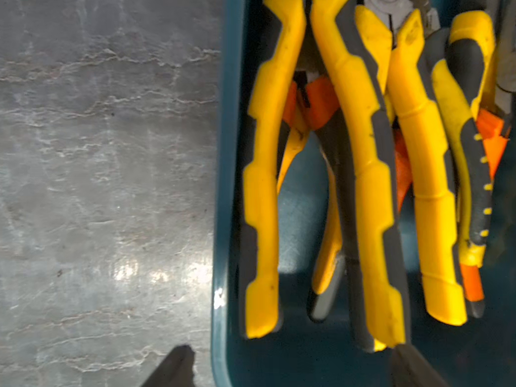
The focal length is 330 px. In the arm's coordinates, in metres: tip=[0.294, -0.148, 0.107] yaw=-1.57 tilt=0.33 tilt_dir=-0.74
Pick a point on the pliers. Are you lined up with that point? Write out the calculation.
Pliers: pixel (361, 159)
Where the gripper would land: (271, 314)
Error right in the image: about 0.035 m
Error up in the image: about 0.048 m
Image right, in the arm's axes = (cos(yaw), sin(yaw)) = (cos(-1.57), sin(-1.57)) = (0.001, -1.000)
Image up, in the arm's axes = (-sin(yaw), cos(yaw)) = (1.000, 0.001)
Move = error right * image right + error up * image up = 0.035 * (0.001, -1.000) + 0.048 * (1.000, 0.001) = (0.048, -0.035) m
Goal = tip + move = (0.294, -0.148) + (0.048, -0.035) = (0.342, -0.183) m
Length of the move = sqrt(0.048^2 + (-0.035)^2) = 0.059 m
Lined up (within 0.02 m)? 0.059 >= 0.02, so no
